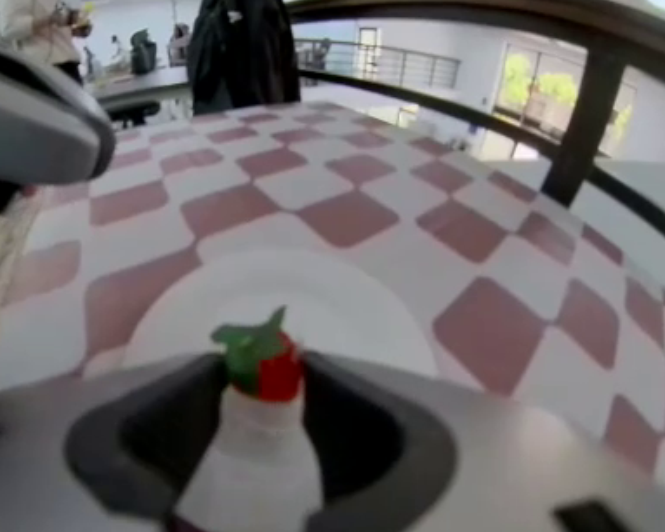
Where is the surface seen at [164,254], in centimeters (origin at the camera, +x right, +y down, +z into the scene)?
(-12.1, -0.6, 16.3)

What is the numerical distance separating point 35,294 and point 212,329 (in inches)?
5.45

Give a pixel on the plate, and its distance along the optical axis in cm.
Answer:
(362, 310), 15.5 cm

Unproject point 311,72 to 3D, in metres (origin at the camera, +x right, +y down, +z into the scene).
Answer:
(-0.033, -0.602, 0.692)

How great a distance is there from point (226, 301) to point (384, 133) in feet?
1.344

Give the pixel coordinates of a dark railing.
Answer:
[596, 68]

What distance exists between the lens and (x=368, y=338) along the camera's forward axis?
0.476 ft

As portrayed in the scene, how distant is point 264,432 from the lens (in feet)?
0.344

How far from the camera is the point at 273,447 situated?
0.109m

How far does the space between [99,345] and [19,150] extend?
0.372 ft

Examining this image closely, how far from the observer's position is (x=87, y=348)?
10.1 centimetres

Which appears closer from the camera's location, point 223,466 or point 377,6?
point 223,466

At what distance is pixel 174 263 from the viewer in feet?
0.523

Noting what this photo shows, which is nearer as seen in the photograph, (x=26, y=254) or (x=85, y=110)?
(x=85, y=110)

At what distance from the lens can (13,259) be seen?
0.114 m

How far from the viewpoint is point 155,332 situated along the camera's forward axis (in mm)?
113

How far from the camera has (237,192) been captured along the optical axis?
0.236 m

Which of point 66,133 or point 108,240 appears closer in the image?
point 66,133

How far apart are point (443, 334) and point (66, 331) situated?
0.226 metres

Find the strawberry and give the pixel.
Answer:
[266, 364]
